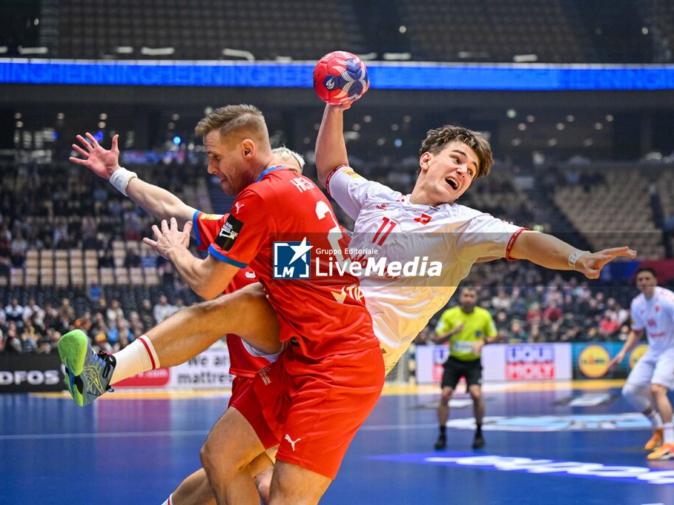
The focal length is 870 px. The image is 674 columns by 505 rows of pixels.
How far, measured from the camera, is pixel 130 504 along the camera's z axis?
748cm

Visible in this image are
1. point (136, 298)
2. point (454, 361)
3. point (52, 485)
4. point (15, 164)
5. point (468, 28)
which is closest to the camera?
point (52, 485)

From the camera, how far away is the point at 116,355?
14.3 feet

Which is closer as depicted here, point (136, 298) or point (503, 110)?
point (136, 298)

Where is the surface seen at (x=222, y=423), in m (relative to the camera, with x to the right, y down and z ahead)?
(-0.58, 0.87, 4.37)

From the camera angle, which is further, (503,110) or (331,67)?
(503,110)

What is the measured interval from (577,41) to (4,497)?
98.9 ft

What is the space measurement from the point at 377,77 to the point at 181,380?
1503 centimetres

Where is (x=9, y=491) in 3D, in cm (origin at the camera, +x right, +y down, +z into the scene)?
(-310, 226, 820)

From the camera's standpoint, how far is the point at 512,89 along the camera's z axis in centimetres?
3142

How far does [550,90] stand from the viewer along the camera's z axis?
105ft

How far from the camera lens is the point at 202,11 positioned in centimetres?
3159

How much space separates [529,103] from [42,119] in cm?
1801

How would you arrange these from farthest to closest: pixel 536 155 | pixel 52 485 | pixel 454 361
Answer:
pixel 536 155, pixel 454 361, pixel 52 485

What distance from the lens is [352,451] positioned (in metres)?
11.0

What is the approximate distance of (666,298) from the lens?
11.1 meters

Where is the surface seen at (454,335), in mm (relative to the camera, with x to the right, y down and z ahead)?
(1630, 1161, 12038)

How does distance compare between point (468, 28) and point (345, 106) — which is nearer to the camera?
point (345, 106)

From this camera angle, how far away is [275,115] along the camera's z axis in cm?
3345

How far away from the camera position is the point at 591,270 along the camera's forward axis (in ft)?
12.2

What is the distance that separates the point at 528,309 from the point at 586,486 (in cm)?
1560

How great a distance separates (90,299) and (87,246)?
3.46 meters

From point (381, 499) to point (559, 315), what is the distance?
16.4 meters
